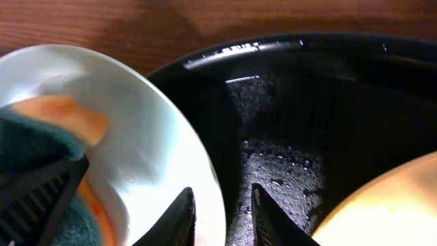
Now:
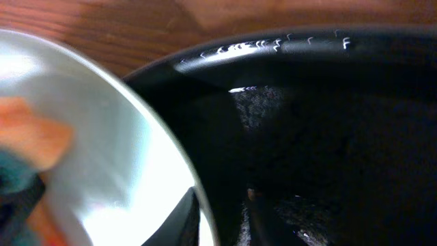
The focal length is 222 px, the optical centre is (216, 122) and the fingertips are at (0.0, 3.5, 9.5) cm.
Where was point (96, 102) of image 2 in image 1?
[125, 97]
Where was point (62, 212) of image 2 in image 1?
[100, 184]
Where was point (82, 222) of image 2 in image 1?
[118, 192]
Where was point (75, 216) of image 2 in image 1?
[111, 187]
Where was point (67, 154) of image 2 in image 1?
[104, 136]
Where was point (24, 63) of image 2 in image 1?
[70, 69]
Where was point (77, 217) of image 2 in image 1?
[113, 188]
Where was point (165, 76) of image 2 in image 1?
[176, 75]
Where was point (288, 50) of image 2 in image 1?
[264, 49]
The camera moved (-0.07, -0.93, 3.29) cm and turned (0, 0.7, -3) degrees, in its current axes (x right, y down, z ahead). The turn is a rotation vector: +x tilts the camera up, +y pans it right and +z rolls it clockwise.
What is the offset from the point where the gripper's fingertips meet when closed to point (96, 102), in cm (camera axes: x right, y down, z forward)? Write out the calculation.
In image 1: (125, 97)
Lens distortion: small
Without the rotation = (125, 97) rotated by (0, -0.7, 3) degrees = (123, 92)
Disparity in x = 123 - 96 = 27 px
Pixels from centre = 123 - 216 = -93 px
Depth = (focal length × move right - pixels from centre × move ahead) / disparity = (222 × (-0.07) - (-93) × 3.29) / 27 = (-15.54 - (-305.97)) / 27 = 290.43 / 27 = 10.8 cm
Right of the camera = (x - centre x) × depth / focal length = (96 - 216) × 10.8 / 222 = -5.8 cm
Down from the camera = (y - centre y) × depth / focal length = (102 - 122) × 10.8 / 222 = -1.0 cm
From the fingertips = (right, down, depth) - fingertips = (-5.8, -1.0, 10.8) - (0.0, 3.5, 9.5) = (-5.8, -4.5, 1.3) cm
Between the fingers? no
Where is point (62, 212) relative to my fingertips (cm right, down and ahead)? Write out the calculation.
In image 1: (100, 184)
Lens distortion: small
Without the rotation = (100, 184) rotated by (0, -0.7, 3) degrees = (93, 178)
Disparity in y = 178 - 212 = -34 px
Pixels from centre = 178 - 122 = 56 px
Depth = (focal length × move down - pixels from centre × move ahead) / disparity = (222 × (-0.93) - 56 × 3.29) / (-34) = (-206.46 - 184.24) / (-34) = -390.7 / (-34) = 11.5 cm
Right of the camera = (x - centre x) × depth / focal length = (62 - 216) × 11.5 / 222 = -8.0 cm
Down from the camera = (y - centre y) × depth / focal length = (212 - 122) × 11.5 / 222 = 4.7 cm
From the fingertips = (right, down, depth) - fingertips = (-8.0, 4.7, 11.5) - (0.0, 3.5, 9.5) = (-8.0, 1.2, 2.0) cm
Between the fingers? no
